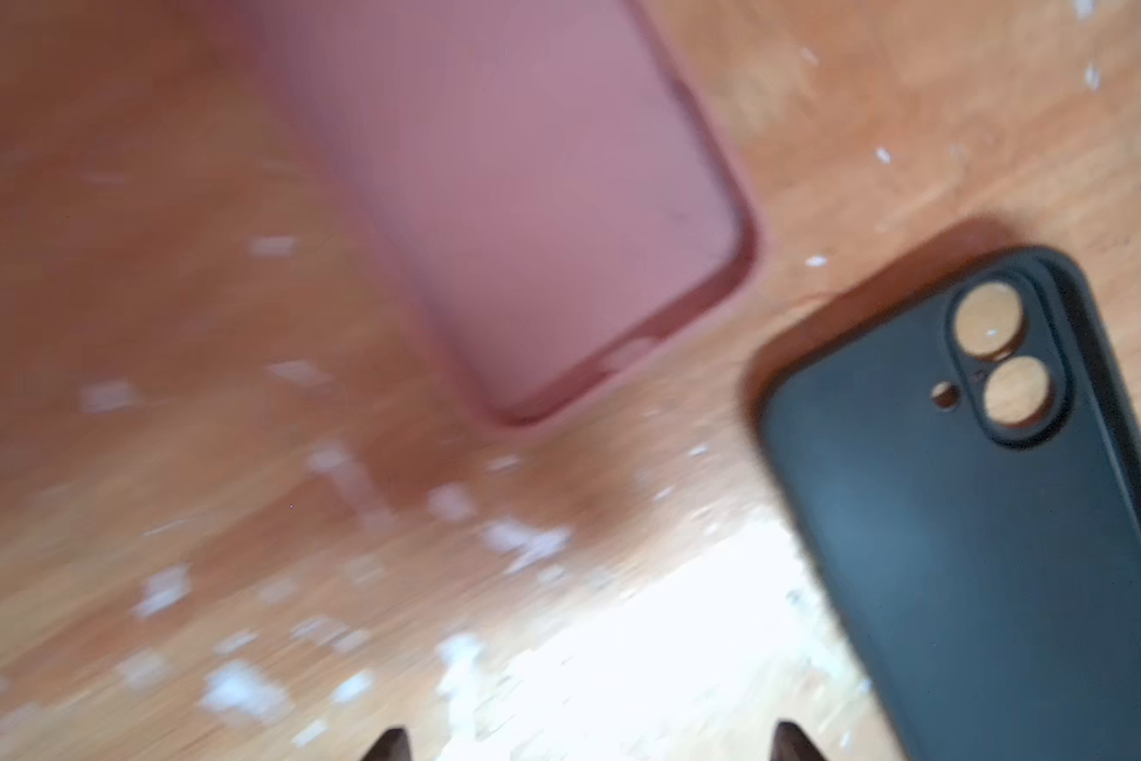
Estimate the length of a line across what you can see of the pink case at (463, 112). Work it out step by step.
Real size ≈ 7.6 cm
Opposite edges: (336, 193), (639, 1)
Apparent size = sqrt((639 - 336)^2 + (193 - 1)^2) = 359 px
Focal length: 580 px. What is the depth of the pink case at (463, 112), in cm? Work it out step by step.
Depth = focal length * real size / apparent size = 580 * 7.6 / 359 = 12.3 cm
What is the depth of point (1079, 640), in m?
0.141
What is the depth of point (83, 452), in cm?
13.5
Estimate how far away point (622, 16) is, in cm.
12.3
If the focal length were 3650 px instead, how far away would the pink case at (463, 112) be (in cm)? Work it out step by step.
Depth = focal length * real size / apparent size = 3650 * 7.6 / 359 = 77.3 cm
